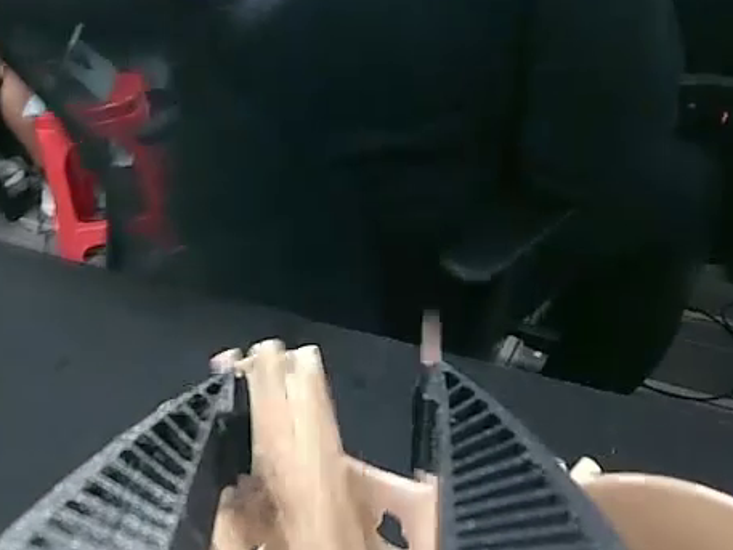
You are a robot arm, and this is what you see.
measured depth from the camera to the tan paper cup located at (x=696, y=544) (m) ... 0.180
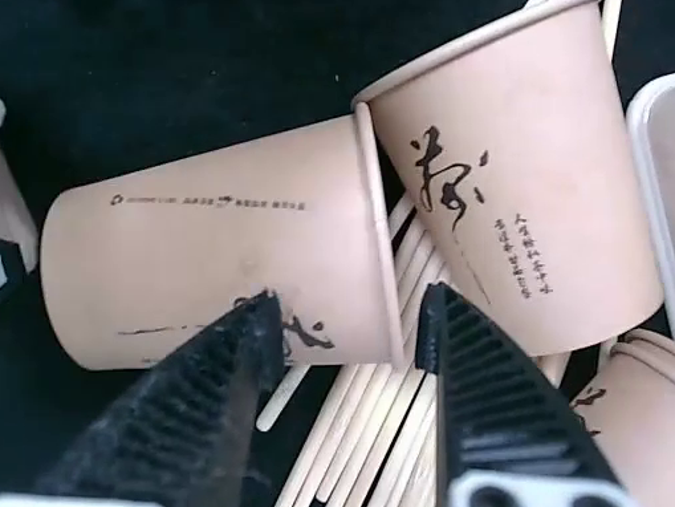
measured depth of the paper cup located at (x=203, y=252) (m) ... 0.157
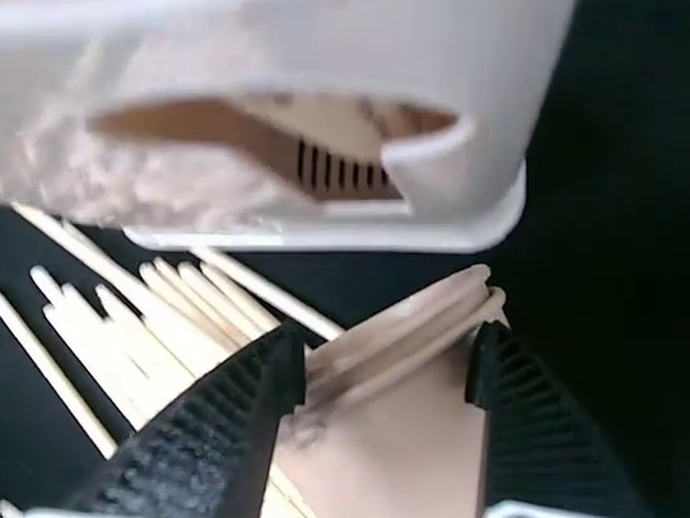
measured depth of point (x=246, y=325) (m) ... 0.209
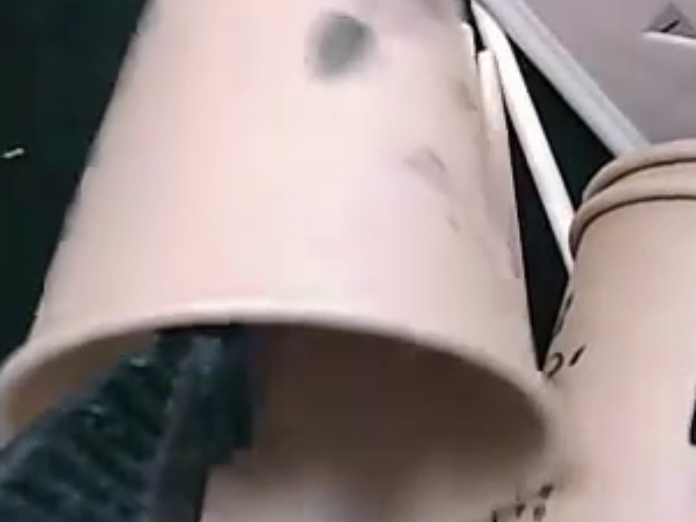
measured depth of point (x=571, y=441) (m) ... 0.165
